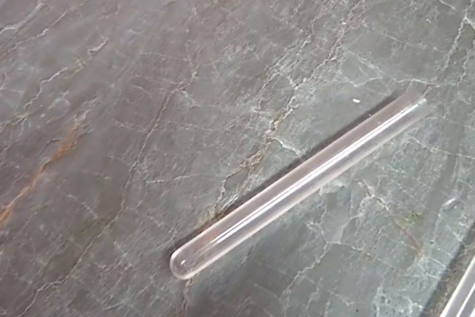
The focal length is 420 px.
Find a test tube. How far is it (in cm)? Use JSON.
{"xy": [404, 111], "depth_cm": 23.3}
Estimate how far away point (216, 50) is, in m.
0.267
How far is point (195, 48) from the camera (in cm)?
27.0
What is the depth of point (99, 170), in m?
0.233
